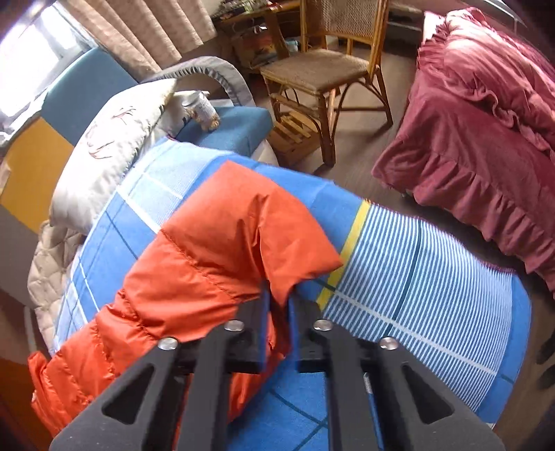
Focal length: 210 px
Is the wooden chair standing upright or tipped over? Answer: Upright
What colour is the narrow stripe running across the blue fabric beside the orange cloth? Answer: Yellow
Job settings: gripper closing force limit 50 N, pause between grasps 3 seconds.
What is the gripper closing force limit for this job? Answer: 50 N
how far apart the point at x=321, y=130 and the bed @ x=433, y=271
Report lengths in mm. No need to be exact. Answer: 660
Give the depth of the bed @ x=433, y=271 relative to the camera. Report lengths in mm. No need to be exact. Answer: 117
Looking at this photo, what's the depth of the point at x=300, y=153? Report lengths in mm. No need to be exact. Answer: 766
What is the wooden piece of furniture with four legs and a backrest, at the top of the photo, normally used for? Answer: Sitting on
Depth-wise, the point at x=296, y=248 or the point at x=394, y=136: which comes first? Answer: point at x=296, y=248
